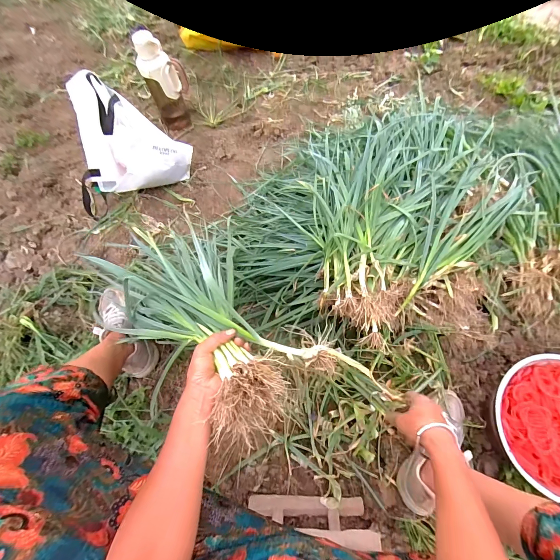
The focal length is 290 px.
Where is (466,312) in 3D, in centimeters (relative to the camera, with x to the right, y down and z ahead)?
(47.0, 8.2, 74.0)

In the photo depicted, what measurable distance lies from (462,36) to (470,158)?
1.219 meters

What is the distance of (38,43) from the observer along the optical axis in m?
1.409

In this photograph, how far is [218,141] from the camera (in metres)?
1.094

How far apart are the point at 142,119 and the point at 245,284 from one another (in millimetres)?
534

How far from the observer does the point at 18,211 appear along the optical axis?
3.235 ft

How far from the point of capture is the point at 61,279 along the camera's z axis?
829 mm

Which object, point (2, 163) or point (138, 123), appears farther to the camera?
point (2, 163)

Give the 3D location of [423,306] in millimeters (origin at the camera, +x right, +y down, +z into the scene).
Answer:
(355, 67, 727)

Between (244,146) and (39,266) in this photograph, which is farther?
(244,146)

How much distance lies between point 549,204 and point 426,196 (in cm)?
39.9

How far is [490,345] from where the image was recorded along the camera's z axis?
747 millimetres

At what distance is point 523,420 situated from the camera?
22.33 inches

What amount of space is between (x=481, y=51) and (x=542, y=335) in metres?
1.385

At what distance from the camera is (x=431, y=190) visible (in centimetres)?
63.9

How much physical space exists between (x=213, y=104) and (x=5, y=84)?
3.079 ft

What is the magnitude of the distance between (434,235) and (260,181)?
57.7 centimetres

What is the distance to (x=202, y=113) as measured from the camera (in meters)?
1.159

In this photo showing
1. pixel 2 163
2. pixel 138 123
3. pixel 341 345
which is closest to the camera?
pixel 341 345

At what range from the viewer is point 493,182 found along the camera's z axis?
27.12 inches

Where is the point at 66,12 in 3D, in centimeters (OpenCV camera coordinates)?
(-108.1, -135.9, 148.6)

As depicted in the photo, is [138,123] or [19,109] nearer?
[138,123]

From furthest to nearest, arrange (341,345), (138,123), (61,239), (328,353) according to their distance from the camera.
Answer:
(61,239)
(138,123)
(341,345)
(328,353)
